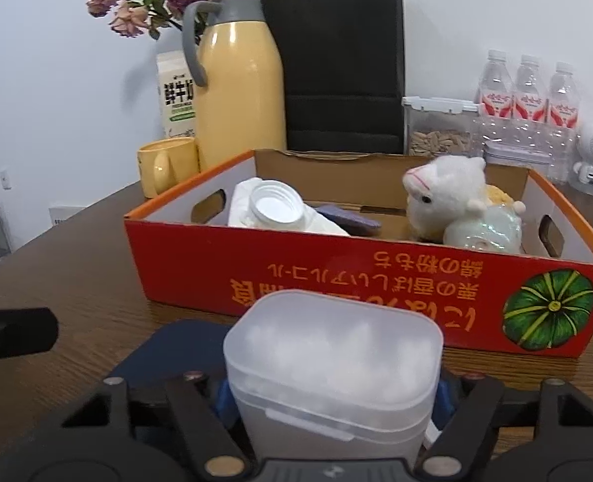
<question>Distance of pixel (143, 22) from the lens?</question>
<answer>53.5 centimeters.</answer>
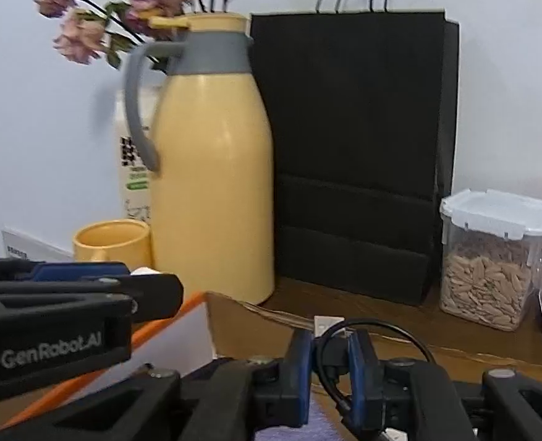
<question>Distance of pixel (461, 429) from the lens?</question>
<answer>6.5 centimeters.</answer>
